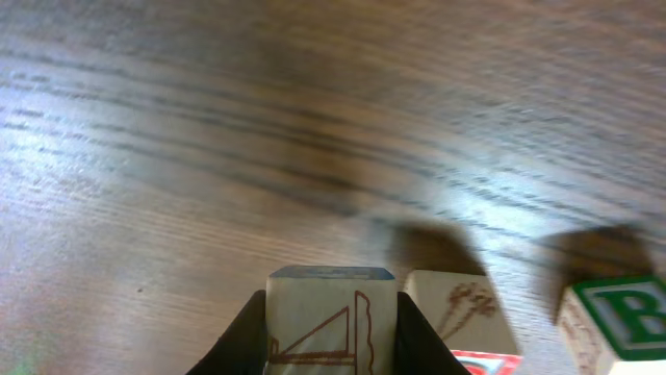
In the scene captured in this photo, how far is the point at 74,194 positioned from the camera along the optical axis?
0.110 meters

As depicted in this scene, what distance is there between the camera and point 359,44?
0.080 m

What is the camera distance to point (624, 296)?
0.114 meters

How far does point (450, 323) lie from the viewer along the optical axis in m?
0.106

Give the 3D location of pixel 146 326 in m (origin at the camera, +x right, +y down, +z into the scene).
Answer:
(-0.084, 0.064, 0.153)

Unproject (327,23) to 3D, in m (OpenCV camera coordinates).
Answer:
(-0.001, -0.038, 0.078)

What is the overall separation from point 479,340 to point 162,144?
0.364 feet

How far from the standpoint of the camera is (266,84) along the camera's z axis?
0.087m

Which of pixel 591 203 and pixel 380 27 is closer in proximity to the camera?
pixel 380 27

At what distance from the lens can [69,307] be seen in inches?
5.80

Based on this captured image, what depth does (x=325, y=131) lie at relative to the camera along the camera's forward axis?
0.093 m

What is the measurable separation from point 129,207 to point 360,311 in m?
0.085

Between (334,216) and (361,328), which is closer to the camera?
(361,328)

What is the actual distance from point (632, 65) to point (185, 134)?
0.115 metres

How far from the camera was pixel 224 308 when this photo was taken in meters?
0.142

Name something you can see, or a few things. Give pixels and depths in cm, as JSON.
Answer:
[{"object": "green-lettered block", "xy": [615, 319], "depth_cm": 10.9}, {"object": "red-marked neighbour", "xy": [457, 311], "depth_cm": 10.9}, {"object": "line-drawing block", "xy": [332, 306], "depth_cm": 7.9}, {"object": "table", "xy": [208, 124], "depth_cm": 9.4}]

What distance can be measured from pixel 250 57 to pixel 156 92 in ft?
0.092
